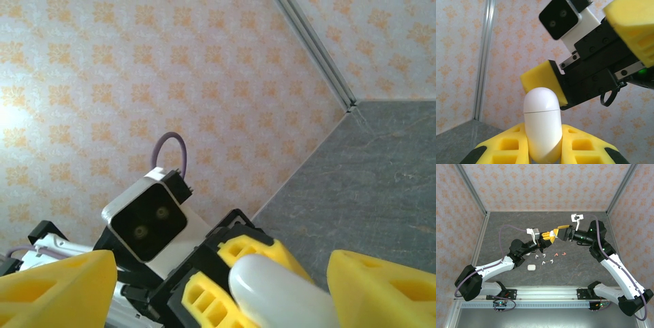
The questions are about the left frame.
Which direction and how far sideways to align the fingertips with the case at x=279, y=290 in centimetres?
right: 2.3
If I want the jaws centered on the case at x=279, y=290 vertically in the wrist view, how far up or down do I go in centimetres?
down: 1.8
